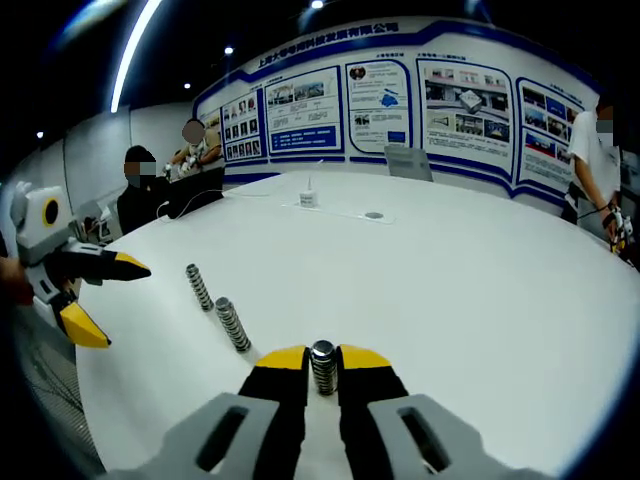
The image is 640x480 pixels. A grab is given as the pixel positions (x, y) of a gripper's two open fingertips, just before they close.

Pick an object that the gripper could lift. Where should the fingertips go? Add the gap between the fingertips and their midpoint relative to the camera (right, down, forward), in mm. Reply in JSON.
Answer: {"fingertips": [[222, 355], [242, 305]], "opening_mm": 58, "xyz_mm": [-76, 68, 157]}

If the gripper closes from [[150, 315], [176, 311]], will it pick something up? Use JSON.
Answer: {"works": false, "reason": "misses"}

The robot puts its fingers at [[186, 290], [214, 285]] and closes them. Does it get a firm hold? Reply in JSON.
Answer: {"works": true}

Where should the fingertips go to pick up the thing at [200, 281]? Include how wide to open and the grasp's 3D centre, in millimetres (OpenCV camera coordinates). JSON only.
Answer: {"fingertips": [[189, 291], [210, 287]], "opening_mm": 27, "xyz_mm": [-138, 48, 202]}

